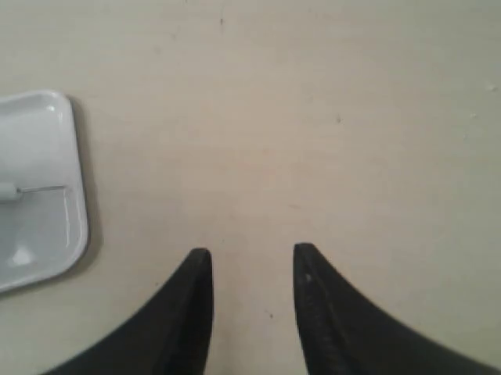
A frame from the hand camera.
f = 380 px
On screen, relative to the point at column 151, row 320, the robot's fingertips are higher.
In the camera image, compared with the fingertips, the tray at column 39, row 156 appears higher.
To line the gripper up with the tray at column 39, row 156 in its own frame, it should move 18.9 centimeters left and 3.7 centimeters down.
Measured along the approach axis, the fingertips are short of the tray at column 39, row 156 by 23.6 centimeters.
